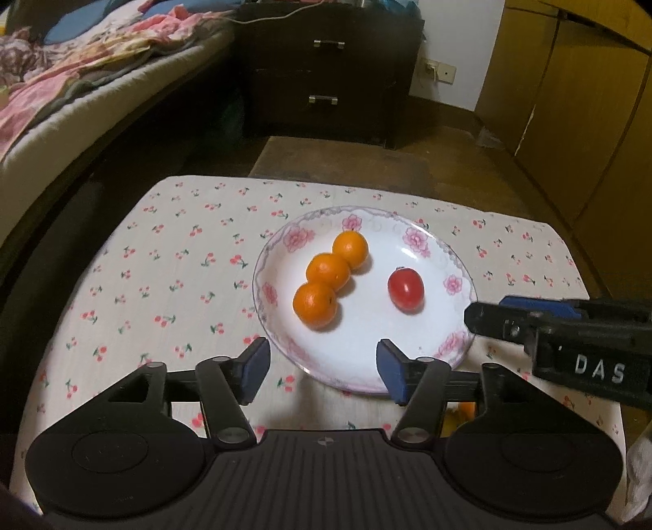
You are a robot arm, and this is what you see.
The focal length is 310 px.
Working up from the photo's lower edge, would the dark drawer chest be met sooner than the red tomato seen at (x=404, y=284)?
Answer: no
Flicking between left and right images of a stereo camera here, which would appear to jump less: the dark drawer chest or the red tomato seen at (x=404, y=284)?
Answer: the dark drawer chest
